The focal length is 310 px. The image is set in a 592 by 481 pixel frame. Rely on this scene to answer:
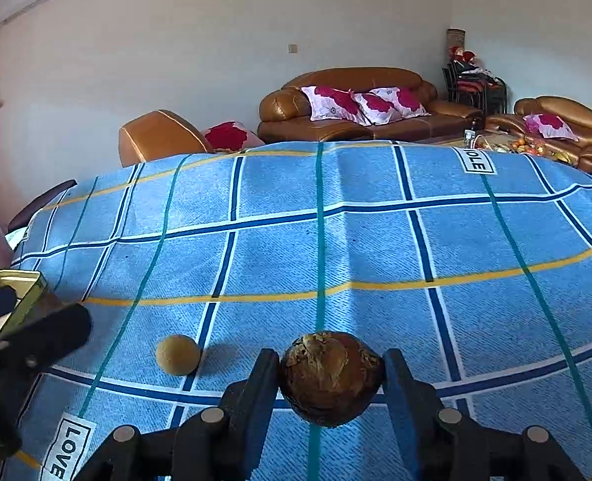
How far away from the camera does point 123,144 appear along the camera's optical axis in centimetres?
132.6

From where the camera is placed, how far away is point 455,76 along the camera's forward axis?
2.980 metres

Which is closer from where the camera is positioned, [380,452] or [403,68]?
[380,452]

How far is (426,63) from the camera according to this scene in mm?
3106

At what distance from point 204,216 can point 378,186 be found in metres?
0.162

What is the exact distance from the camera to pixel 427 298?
184 mm

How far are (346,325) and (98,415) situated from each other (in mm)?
174

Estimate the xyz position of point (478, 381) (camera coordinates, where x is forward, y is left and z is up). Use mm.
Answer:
(129, -98, -74)

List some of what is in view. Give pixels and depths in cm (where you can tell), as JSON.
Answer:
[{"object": "tin", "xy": [11, 278]}, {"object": "tan fruit", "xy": [177, 355], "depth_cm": 15.9}]

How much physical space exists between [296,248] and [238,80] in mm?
2556

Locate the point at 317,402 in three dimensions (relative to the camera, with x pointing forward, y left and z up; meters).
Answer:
(0.097, -0.007, -0.057)

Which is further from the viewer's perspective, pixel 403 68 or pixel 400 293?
pixel 403 68

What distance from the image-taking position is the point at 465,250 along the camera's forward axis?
0.204 m

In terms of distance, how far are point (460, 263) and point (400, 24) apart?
376.3 cm

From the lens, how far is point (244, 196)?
0.908 ft

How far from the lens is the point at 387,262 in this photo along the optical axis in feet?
0.703

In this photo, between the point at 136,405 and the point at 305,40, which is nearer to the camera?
the point at 136,405

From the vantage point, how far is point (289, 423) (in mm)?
132
